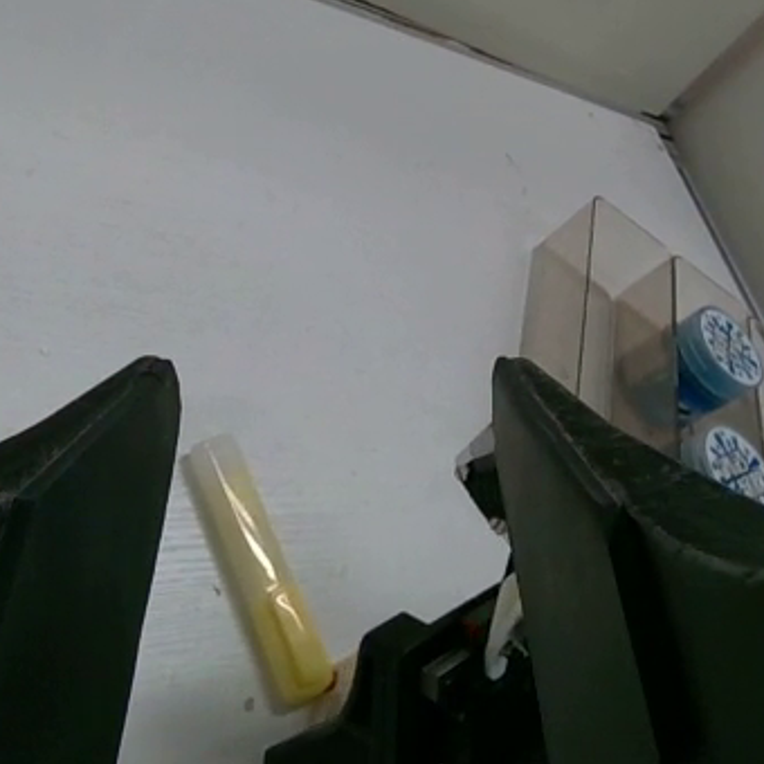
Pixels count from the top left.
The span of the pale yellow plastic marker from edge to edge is 2.4 cm.
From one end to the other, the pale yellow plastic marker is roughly 11.9 cm.
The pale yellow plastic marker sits 36.1 cm from the camera.
